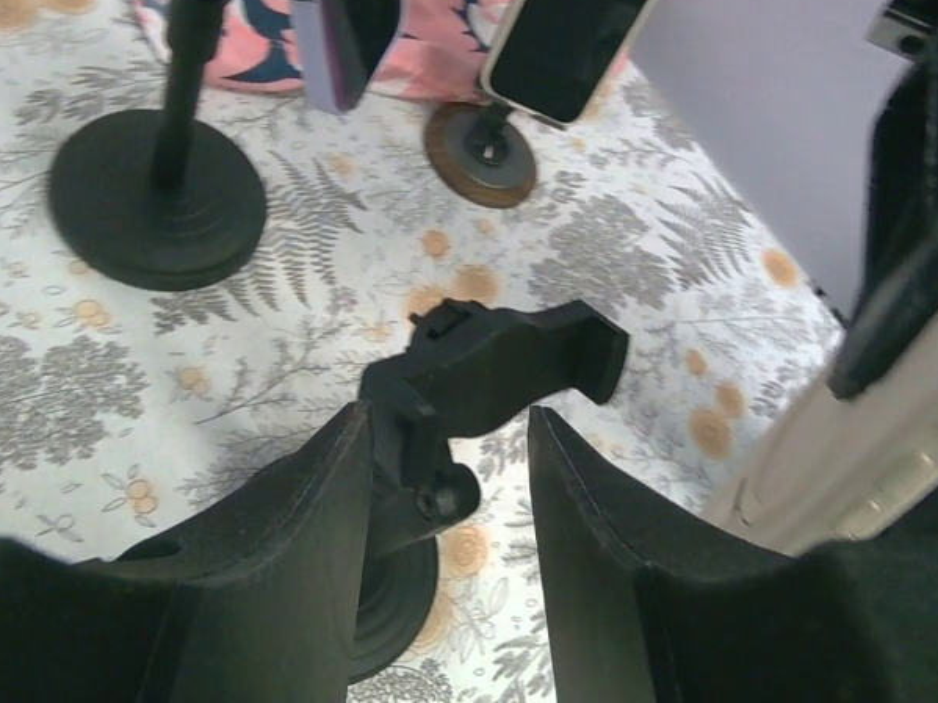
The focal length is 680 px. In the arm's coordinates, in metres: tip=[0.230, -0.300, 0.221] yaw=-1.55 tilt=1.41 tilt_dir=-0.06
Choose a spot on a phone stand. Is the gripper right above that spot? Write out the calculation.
Phone stand: pixel (481, 155)
Going straight down, the gripper lands at: (436, 433)
Offset right in the image ≈ 0.110 m
Offset up in the image ≈ 0.300 m
Image right, in the arm's axes = (cos(yaw), sin(yaw)) = (cos(-1.55), sin(-1.55)) = (0.021, -1.000)
Image up, in the arm's axes = (-sin(yaw), cos(yaw)) = (1.000, 0.021)
Move = offset right × image right + offset up × image up = 0.110 × (0.021, -1.000) + 0.300 × (1.000, 0.021) = (0.302, -0.104) m
New position = tip + move = (0.230, -0.300) + (0.302, -0.104) = (0.532, -0.404) m
Distance to move = √(0.302² + (-0.104)²) = 0.319 m
Lined up (within 0.02 m)? 0.319 ≥ 0.02, so no
